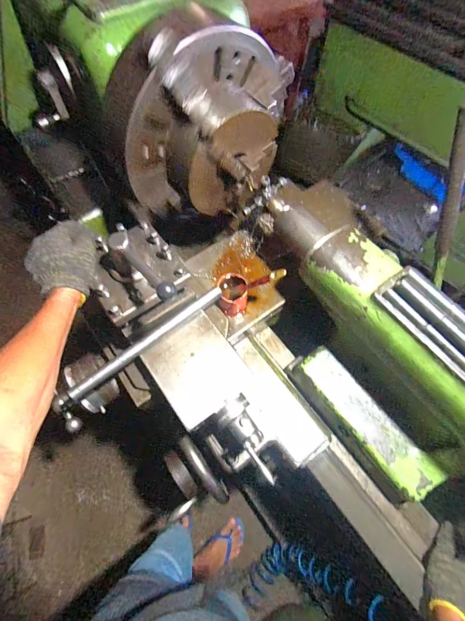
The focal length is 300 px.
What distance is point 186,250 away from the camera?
72.9cm

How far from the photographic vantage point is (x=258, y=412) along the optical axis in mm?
584

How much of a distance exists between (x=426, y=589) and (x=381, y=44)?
169.5 centimetres

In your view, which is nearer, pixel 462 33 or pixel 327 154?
pixel 462 33

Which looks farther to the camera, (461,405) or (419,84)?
(419,84)

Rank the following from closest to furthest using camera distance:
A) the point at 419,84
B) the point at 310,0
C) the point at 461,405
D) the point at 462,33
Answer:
the point at 461,405, the point at 462,33, the point at 419,84, the point at 310,0

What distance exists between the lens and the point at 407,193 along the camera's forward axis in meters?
1.526

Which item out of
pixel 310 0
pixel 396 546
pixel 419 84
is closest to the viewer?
pixel 396 546

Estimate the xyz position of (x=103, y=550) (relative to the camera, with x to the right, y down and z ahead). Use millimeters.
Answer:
(-488, 911, 1136)

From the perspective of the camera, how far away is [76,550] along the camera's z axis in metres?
1.128

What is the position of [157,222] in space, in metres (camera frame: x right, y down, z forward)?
(-0.165, -0.194, 0.661)

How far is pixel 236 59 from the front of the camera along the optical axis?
21.14 inches

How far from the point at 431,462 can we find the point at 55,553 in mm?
1326

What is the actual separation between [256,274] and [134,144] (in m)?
0.340

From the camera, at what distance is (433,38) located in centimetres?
108.6

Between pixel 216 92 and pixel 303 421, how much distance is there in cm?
64.6

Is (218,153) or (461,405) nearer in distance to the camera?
(461,405)

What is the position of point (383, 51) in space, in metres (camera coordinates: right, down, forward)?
(0.609, -1.042, 1.203)

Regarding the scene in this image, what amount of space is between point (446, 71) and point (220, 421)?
1481 millimetres

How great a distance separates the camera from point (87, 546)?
44.72 inches

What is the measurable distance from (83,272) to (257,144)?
0.417 m

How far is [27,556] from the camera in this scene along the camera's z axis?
1.080 metres

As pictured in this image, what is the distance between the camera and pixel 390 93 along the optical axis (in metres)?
1.274
